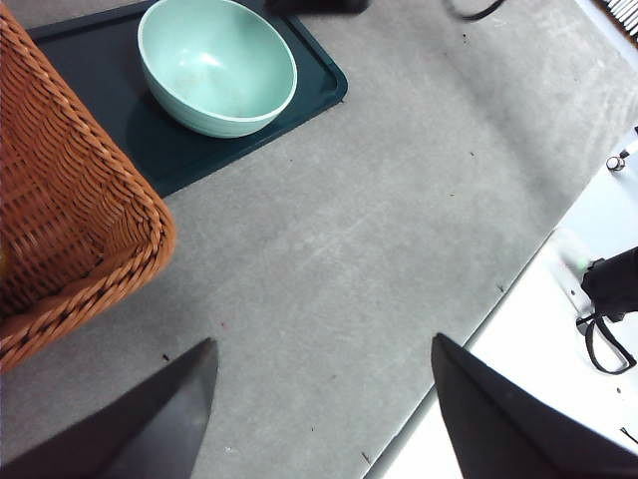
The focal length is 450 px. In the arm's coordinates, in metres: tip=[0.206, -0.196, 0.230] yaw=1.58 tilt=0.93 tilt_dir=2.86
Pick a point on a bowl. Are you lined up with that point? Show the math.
Bowl: pixel (217, 65)
Spot straight below the gripper: (211, 437)
Error right in the image ~ -0.035 m
Error up in the image ~ 0.300 m
Image right, in the arm's axes = (cos(yaw), sin(yaw)) = (cos(1.58), sin(1.58)) = (-0.009, 1.000)
Image up, in the arm's axes = (-sin(yaw), cos(yaw)) = (-1.000, -0.009)
Move = error right * image right + error up * image up = -0.035 * (-0.009, 1.000) + 0.300 * (-1.000, -0.009) = (-0.300, -0.038) m
Goal = tip + move = (0.206, -0.196) + (-0.300, -0.038) = (-0.094, -0.234) m
Distance to move = sqrt((-0.300)**2 + (-0.038)**2) = 0.302 m
Lined up (within 0.02 m)? 0.302 >= 0.02, so no
